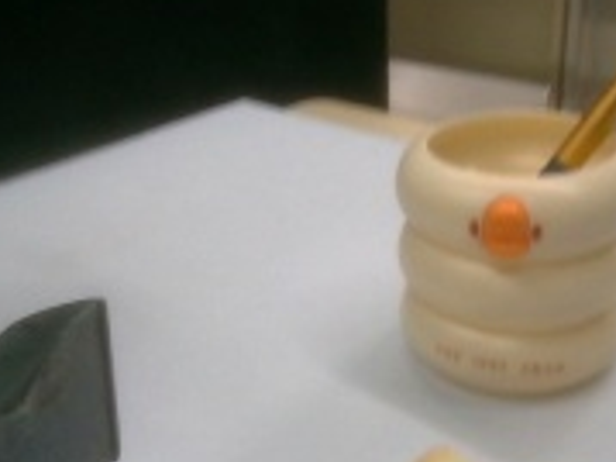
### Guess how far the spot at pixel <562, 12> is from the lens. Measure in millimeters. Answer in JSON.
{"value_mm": 1987}

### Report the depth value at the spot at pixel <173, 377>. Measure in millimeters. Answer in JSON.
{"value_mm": 350}

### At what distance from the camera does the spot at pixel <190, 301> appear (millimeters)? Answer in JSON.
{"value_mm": 413}

